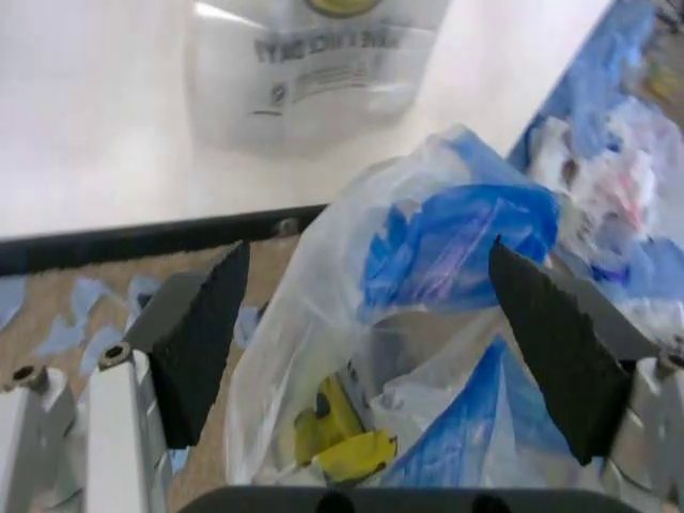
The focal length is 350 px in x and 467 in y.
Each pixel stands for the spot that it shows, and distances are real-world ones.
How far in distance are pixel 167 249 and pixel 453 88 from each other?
50.9 centimetres

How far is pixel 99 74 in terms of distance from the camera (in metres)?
0.340

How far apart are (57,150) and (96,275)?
15.3 centimetres

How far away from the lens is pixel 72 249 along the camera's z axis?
459mm

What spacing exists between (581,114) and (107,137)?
3.352 feet

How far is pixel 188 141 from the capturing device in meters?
0.432

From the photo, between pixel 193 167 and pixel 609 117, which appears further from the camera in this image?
pixel 609 117

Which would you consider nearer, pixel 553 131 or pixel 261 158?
pixel 261 158

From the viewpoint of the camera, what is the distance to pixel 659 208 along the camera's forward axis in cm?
91.2

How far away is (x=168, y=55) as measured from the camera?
0.354 metres

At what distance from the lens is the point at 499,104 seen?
70.0 centimetres

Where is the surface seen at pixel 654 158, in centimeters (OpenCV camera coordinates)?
(87.6, -21.0, 96.3)

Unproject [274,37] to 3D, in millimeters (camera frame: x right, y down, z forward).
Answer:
(-64, -160, 333)

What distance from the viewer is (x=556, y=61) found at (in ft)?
2.286

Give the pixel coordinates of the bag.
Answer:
(428, 322)

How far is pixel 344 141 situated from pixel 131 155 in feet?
0.967

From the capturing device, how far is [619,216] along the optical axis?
855 millimetres

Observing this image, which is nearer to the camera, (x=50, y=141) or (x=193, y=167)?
(x=50, y=141)
